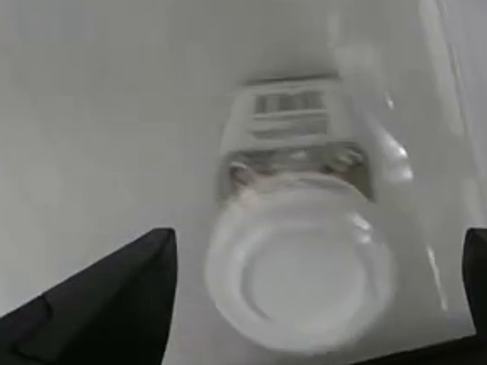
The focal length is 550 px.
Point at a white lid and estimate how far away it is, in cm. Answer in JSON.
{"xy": [300, 276], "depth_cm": 12.9}
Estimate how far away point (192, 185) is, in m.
0.238
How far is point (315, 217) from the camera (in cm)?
12.5
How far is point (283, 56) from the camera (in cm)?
21.5
